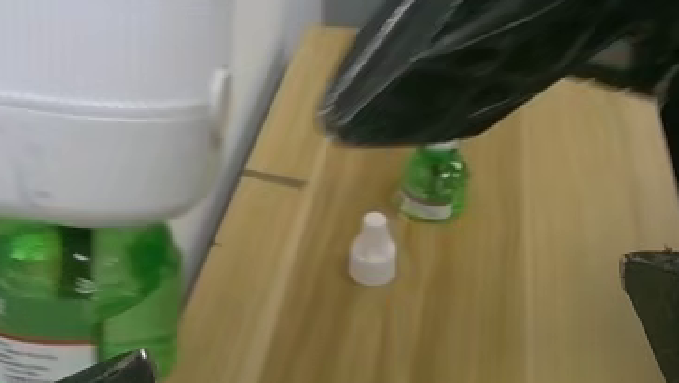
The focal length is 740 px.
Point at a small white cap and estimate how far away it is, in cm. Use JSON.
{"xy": [372, 249], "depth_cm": 41.1}
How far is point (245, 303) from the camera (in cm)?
39.7
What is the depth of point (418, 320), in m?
0.404
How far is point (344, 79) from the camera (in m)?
0.122
